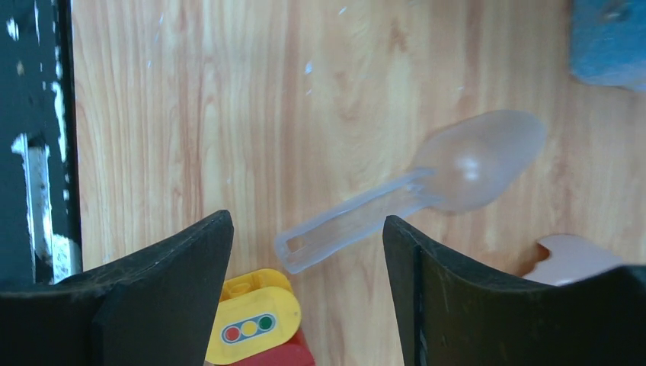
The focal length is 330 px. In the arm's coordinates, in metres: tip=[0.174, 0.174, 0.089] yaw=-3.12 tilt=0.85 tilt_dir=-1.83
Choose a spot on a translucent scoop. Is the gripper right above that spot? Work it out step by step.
Translucent scoop: at (471, 159)
Where the gripper would land: (279, 200)
Gap right in the image ≈ 0.146 m
Gap up in the image ≈ 0.027 m
Image right, in the arm's axes = (cos(yaw), sin(yaw)) = (cos(-3.12), sin(-3.12)) = (-1.000, -0.022)
Image up, in the arm's axes = (-sin(yaw), cos(yaw)) = (0.022, -1.000)
Move = gap right * image right + gap up * image up = 0.146 * (-1.000, -0.022) + 0.027 * (0.022, -1.000) = (-0.145, -0.030) m
Target = tip + move = (0.174, 0.174) + (-0.145, -0.030) = (0.029, 0.144) m
Length of the move = sqrt((-0.145)^2 + (-0.030)^2) = 0.148 m
Lined up (within 0.02 m)? 0.148 >= 0.02, so no
